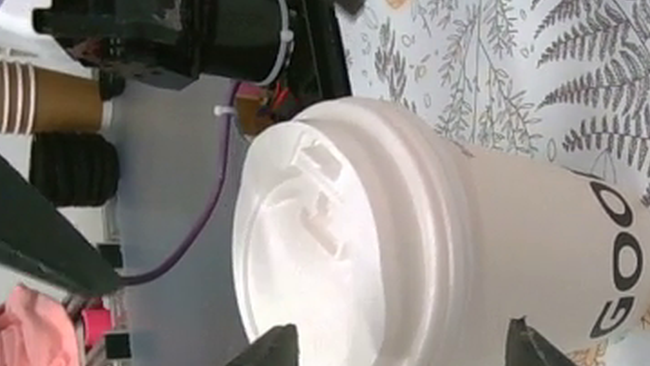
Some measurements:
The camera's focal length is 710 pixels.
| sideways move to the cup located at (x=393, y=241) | 2 mm left. |
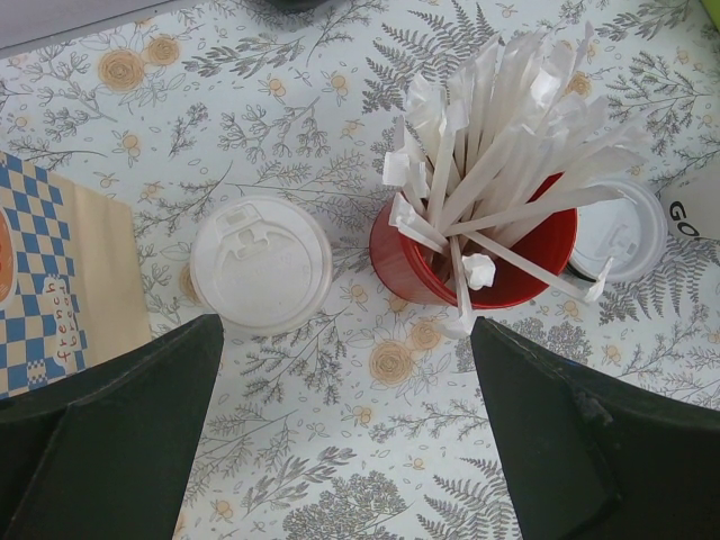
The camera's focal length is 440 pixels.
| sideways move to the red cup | 123 mm right. |
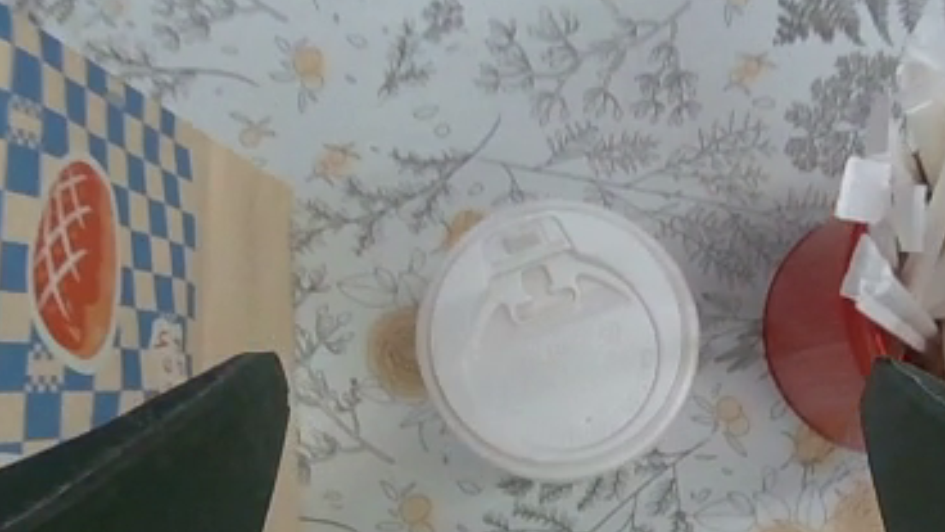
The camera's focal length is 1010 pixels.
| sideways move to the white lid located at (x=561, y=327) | 6 mm left. |
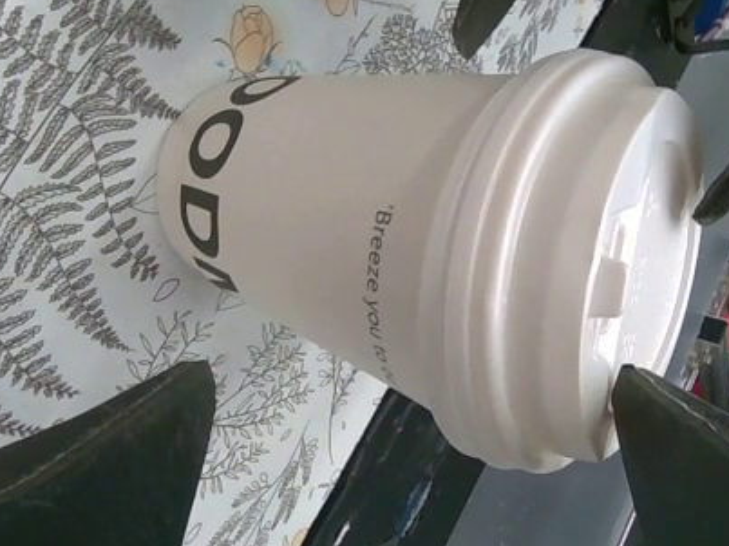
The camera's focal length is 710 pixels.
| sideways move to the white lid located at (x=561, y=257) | 25 mm right. |
